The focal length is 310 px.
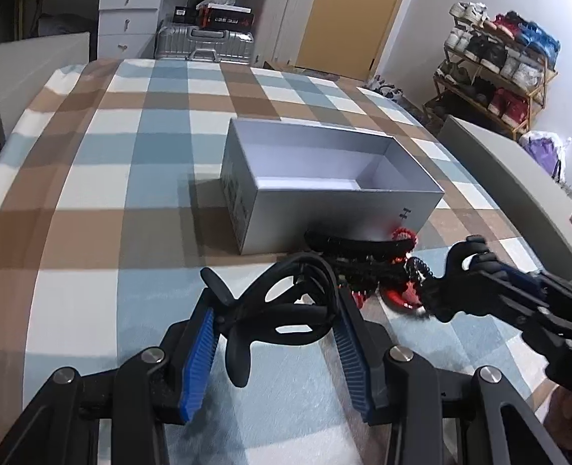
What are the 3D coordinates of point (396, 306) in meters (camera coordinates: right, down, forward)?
(0.088, 0.059, 0.231)

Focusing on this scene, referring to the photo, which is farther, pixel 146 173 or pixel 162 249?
pixel 146 173

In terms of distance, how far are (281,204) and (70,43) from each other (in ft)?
1.73

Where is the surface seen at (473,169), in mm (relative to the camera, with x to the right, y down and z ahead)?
(367, -119, 513)

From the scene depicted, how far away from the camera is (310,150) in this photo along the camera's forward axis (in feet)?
0.96

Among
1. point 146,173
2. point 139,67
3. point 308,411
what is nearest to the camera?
point 308,411

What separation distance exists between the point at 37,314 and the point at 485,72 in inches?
76.64

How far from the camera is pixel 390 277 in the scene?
0.23 m

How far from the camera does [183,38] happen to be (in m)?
1.16

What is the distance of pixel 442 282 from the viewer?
0.549 feet

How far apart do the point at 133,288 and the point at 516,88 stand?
1.66m

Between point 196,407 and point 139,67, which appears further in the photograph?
point 139,67

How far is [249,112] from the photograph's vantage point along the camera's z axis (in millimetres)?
402

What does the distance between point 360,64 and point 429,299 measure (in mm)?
2571

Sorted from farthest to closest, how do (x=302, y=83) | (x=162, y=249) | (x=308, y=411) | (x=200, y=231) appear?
1. (x=302, y=83)
2. (x=200, y=231)
3. (x=162, y=249)
4. (x=308, y=411)

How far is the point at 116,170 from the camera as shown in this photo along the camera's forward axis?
0.25 meters

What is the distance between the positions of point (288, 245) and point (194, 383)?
16.5 cm

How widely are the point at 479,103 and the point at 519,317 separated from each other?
5.321ft

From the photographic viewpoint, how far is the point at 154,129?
0.32 m

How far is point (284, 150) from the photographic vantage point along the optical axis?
28.2 cm

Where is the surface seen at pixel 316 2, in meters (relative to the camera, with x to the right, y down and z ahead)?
(0.234, -1.641, 1.761)

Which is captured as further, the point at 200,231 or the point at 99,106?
the point at 99,106

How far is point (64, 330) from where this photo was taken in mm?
145
